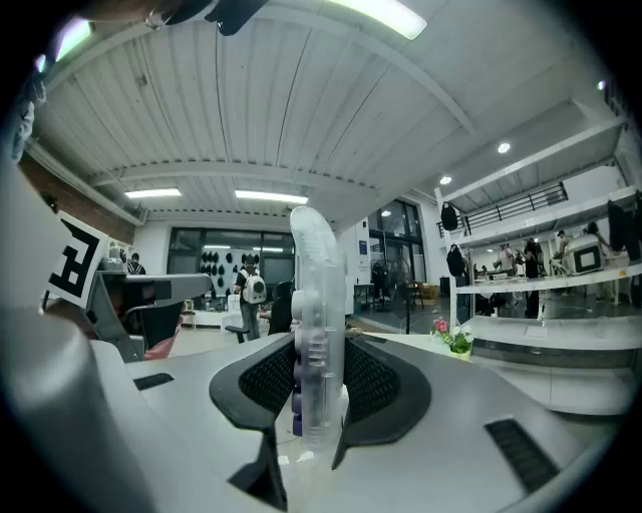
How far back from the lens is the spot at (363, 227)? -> The spot at (363, 227) sits 4.88 metres from the camera.
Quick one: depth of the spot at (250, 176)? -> The distance between the camera and the spot at (250, 176) comes out to 1.98 metres.
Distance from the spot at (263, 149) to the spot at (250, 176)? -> The real-world distance between the spot at (250, 176) and the spot at (263, 149) is approximately 0.46 metres.
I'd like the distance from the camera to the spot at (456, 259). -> The estimated depth of the spot at (456, 259) from the camera is 1.00 metres.
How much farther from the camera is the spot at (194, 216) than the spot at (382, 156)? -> Measured from the camera, the spot at (194, 216) sits behind the spot at (382, 156) by 1.25 metres.
